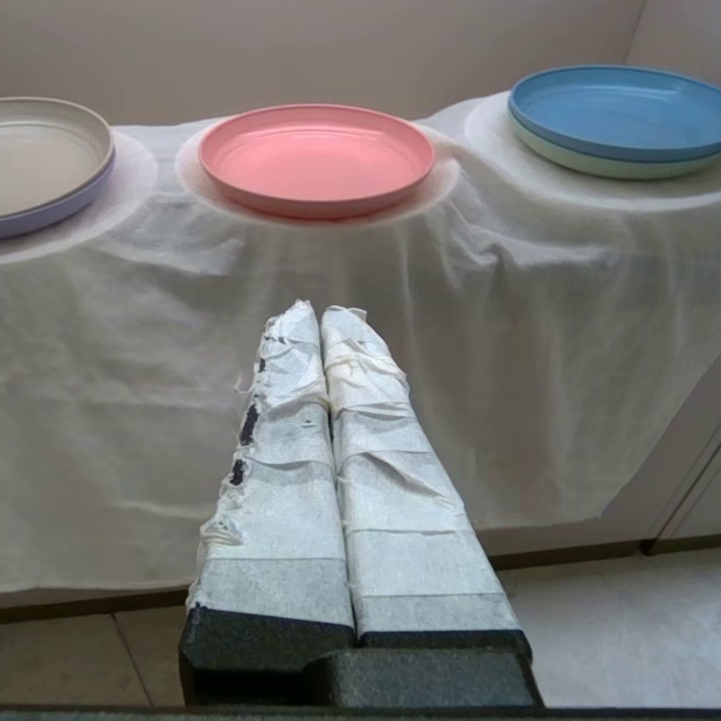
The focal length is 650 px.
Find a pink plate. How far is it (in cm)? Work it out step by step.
Location: (309, 161)
Opposite edges: (200, 161), (434, 161)
Apparent size = 434 − 200 = 234 px
True size ≈ 19.4 cm
Depth = focal length × true size ÷ apparent size = 650 × 19.4 ÷ 234 = 53.9 cm
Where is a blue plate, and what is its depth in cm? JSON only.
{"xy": [617, 111], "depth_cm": 61.2}
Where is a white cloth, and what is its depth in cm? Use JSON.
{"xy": [38, 353], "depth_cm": 46.2}
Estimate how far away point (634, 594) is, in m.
0.78
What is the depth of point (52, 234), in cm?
48.4
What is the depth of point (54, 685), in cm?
70.8
